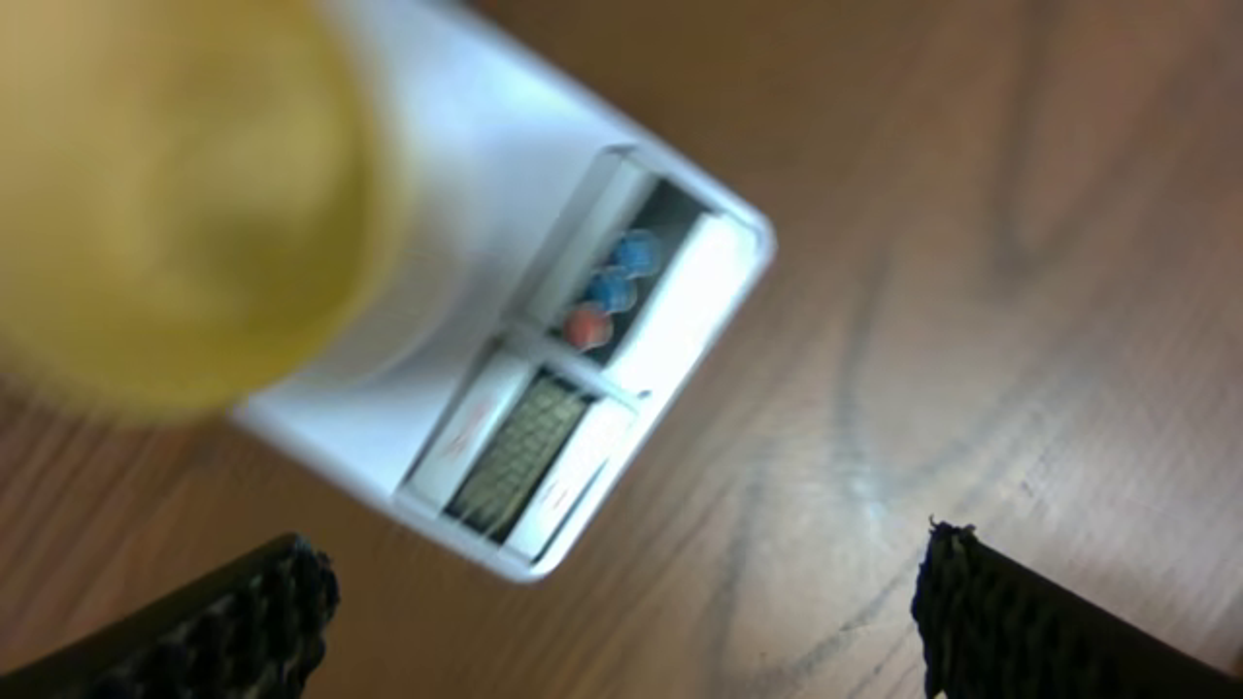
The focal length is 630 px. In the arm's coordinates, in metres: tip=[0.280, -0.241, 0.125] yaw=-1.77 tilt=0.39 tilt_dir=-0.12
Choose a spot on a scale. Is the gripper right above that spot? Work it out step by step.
Scale: at (472, 414)
Where the gripper would land: (633, 427)
Error right in the picture ≈ -0.053 m
Error up in the picture ≈ 0.005 m
Picture right, in the arm's axes = (cos(yaw), sin(yaw)) = (cos(-1.77), sin(-1.77)) = (-0.198, -0.980)
Picture up, in the arm's axes = (-sin(yaw), cos(yaw)) = (0.980, -0.198)
Move = error right × picture right + error up × picture up = -0.053 × (-0.198, -0.980) + 0.005 × (0.980, -0.198) = (0.015, 0.051) m
Target = tip + move = (0.280, -0.241) + (0.015, 0.051) = (0.295, -0.190) m
Distance to move = √(0.015² + 0.051²) = 0.053 m
Lined up (within 0.02 m)? 0.053 ≥ 0.02, so no
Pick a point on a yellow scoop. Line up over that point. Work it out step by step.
Yellow scoop: at (201, 233)
Where the gripper would land: (633, 427)
Error right in the picture ≈ -0.132 m
Error up in the picture ≈ 0.062 m
Picture right, in the arm's axes = (cos(yaw), sin(yaw)) = (cos(-1.77), sin(-1.77)) = (-0.198, -0.980)
Picture up, in the arm's axes = (-sin(yaw), cos(yaw)) = (0.980, -0.198)
Move = error right × picture right + error up × picture up = -0.132 × (-0.198, -0.980) + 0.062 × (0.980, -0.198) = (0.087, 0.117) m
Target = tip + move = (0.280, -0.241) + (0.087, 0.117) = (0.367, -0.124) m
Distance to move = √(0.087² + 0.117²) = 0.146 m
Lined up already (within 0.02 m)? 0.146 ≥ 0.02, so no
